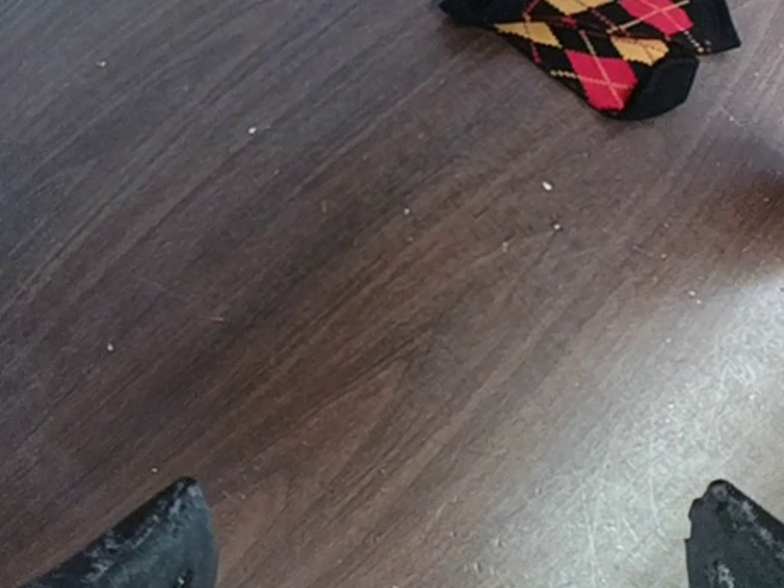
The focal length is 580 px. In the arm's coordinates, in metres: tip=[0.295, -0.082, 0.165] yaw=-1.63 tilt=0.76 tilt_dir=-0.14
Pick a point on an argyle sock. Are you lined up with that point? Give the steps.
Argyle sock: pixel (614, 21)
Spot straight below the gripper: (427, 460)
Offset right in the image ~ 0.104 m
Offset up in the image ~ 0.234 m
Image right, in the arm's axes = (cos(yaw), sin(yaw)) = (cos(-1.63), sin(-1.63)) = (-0.059, -0.998)
Image up, in the arm's axes = (-sin(yaw), cos(yaw)) = (0.998, -0.059)
Move = offset right * image right + offset up * image up = 0.104 * (-0.059, -0.998) + 0.234 * (0.998, -0.059) = (0.227, -0.118) m
Target = tip + move = (0.295, -0.082) + (0.227, -0.118) = (0.522, -0.200) m
Length of the move = sqrt(0.227**2 + (-0.118)**2) = 0.256 m
Lined up (within 0.02 m)? 0.256 >= 0.02, so no
